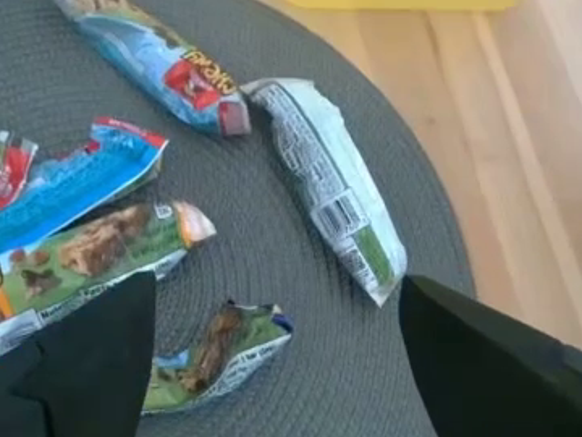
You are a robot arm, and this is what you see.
1. Give me the range from the camera to the Granola Bars at (28, 279). Give it in inches.
Maybe 7.6 in.
2. Which is nearer to us in this shot, pixel (430, 7) or pixel (133, 392)?
Pixel (133, 392) is nearer.
3. How far away from the viewer does pixel (228, 83) sit? Give it in inches.
10.1 in from the camera.
